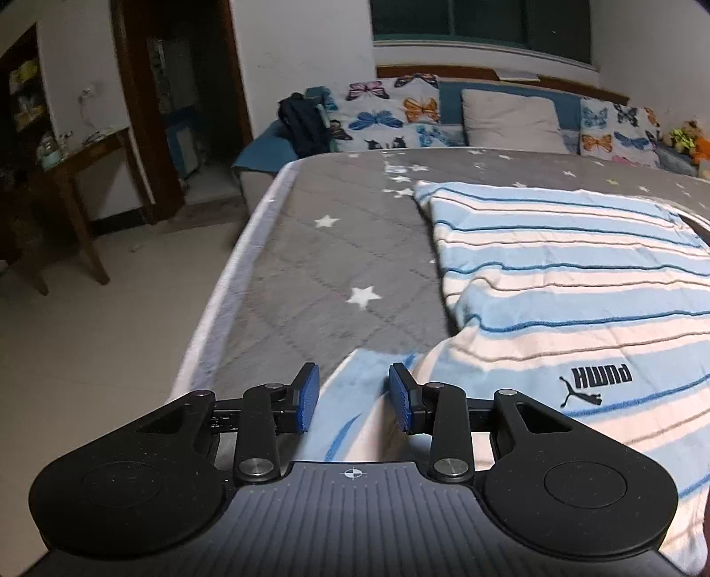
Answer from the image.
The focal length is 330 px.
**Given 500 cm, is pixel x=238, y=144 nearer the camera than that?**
yes

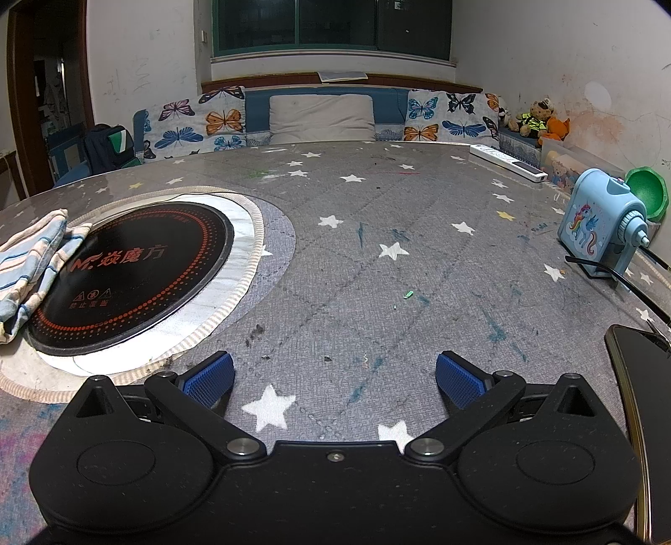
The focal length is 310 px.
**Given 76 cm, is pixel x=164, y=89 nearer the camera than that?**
no

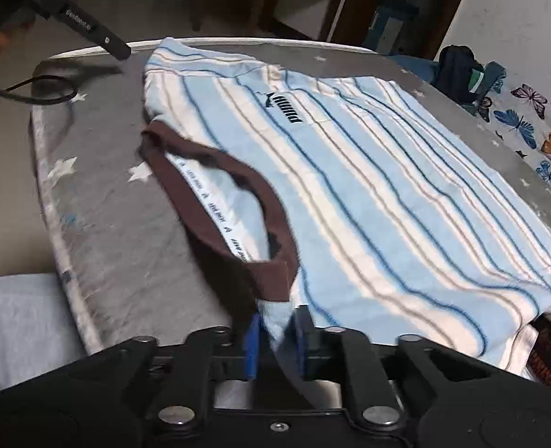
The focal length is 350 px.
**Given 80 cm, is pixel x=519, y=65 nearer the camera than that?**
no

